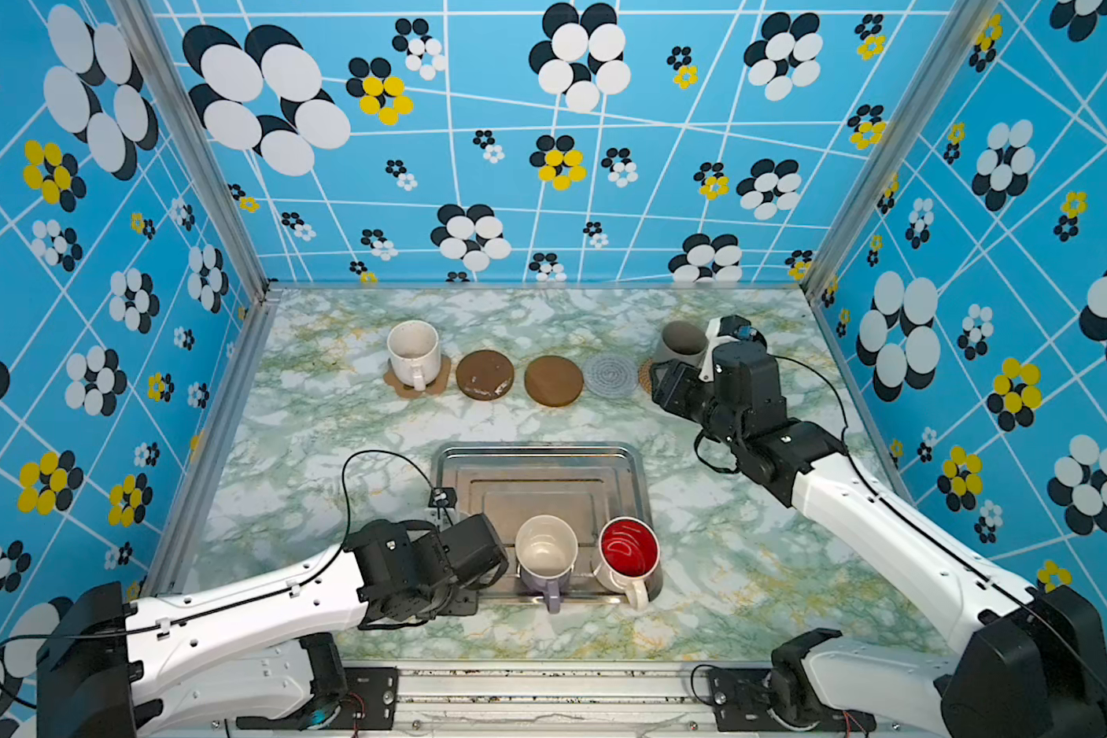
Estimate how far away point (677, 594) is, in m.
0.837
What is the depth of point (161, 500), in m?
0.932
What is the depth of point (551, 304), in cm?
120.2
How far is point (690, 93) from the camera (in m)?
0.947
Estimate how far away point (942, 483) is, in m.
0.910
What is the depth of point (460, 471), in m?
0.959
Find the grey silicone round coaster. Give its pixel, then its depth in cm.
(609, 375), 107.6 cm
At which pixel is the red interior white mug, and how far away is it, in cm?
(629, 547), 86.0 cm
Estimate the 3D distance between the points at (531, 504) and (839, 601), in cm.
46.2
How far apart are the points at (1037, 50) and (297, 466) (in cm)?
120.8
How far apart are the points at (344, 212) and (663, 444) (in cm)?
74.0
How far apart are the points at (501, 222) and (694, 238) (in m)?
0.394
